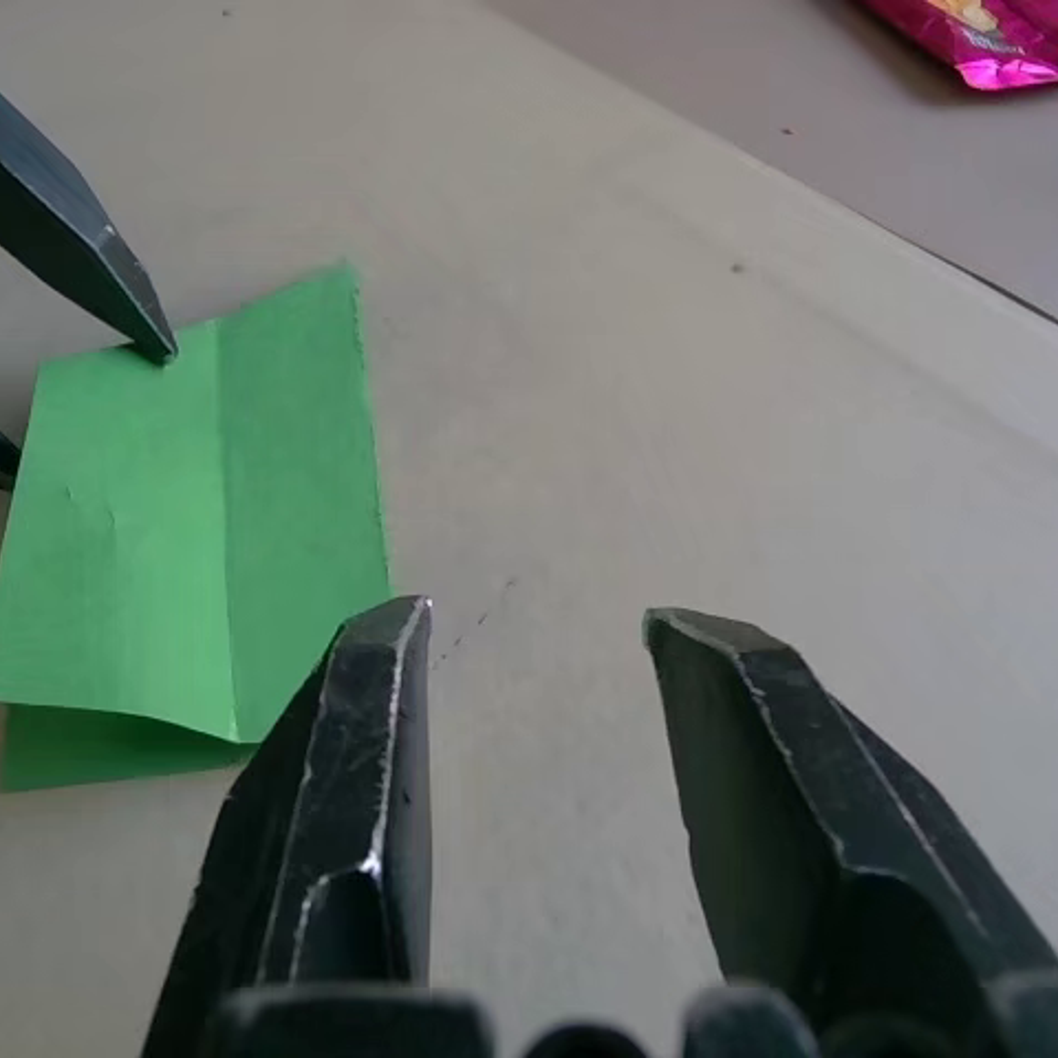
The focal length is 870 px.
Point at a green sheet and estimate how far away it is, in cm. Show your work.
Position in the image: (195, 530)
Endpoints: (3, 547), (378, 507)
Apparent span = √((378 - 3)² + (547 - 507)²) = 377 px
Physical span ≈ 6.9 cm
Distance from the camera = focal length × physical span / apparent span = 870 × 6.9 / 377 = 15.9 cm
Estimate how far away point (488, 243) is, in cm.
22.2
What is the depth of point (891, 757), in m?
0.067
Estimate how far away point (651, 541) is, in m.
0.171
